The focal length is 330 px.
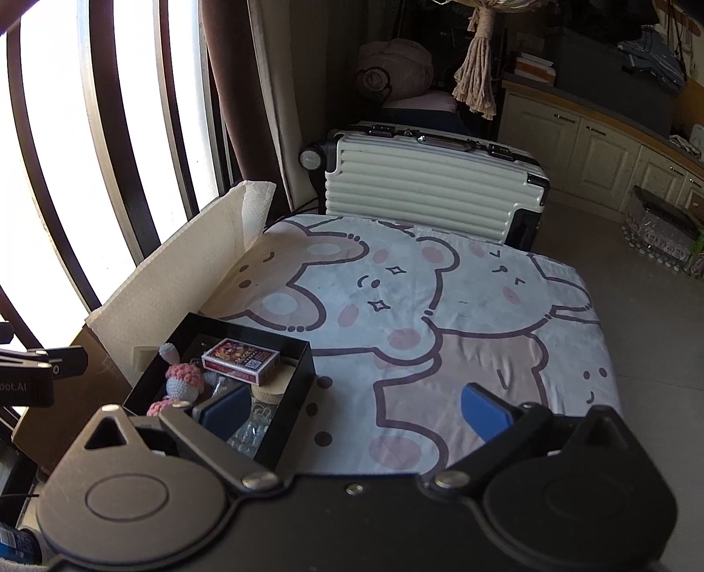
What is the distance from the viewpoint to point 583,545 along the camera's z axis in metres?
0.033

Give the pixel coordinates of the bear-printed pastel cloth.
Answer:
(462, 308)

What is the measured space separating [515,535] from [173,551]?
0.055 m

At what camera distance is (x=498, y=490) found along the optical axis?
0.170ft

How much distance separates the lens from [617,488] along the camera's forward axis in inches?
1.73

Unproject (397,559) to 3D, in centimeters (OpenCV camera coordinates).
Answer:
(0.6, 3.7, 3.9)

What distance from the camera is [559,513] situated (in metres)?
0.042

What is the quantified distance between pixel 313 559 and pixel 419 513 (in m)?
0.020

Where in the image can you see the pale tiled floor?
(651, 335)

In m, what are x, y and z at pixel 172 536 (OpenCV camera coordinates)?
(-0.031, 0.036, 0.037)

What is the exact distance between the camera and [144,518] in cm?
3.9

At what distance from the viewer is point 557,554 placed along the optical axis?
0.033 meters

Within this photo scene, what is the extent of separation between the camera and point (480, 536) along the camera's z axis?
0.042 meters

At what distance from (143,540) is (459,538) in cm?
5.2

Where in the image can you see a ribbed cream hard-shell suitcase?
(423, 185)

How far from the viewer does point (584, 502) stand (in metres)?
0.043
